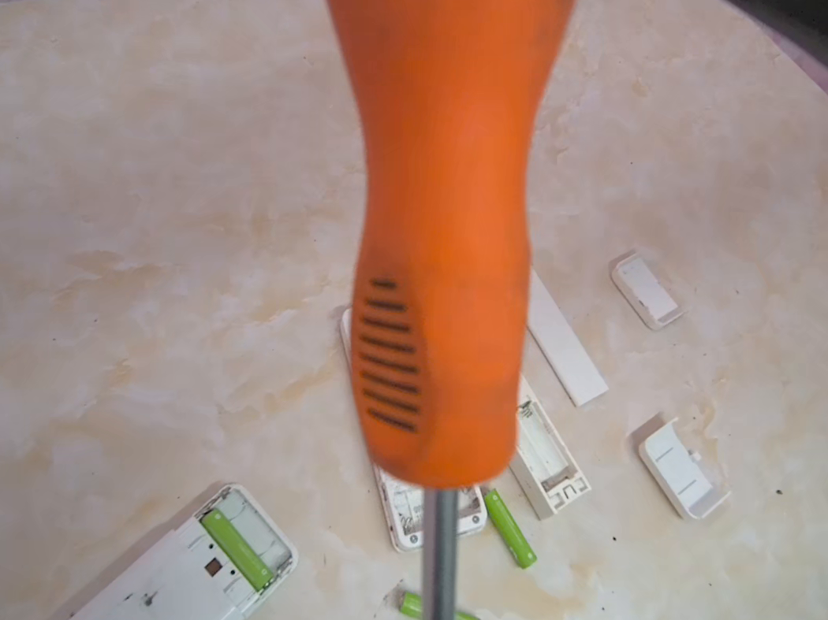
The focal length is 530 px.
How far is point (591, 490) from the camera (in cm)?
32.7
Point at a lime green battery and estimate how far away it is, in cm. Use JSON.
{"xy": [240, 551], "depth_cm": 25.8}
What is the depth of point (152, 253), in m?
0.327
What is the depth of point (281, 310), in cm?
33.1
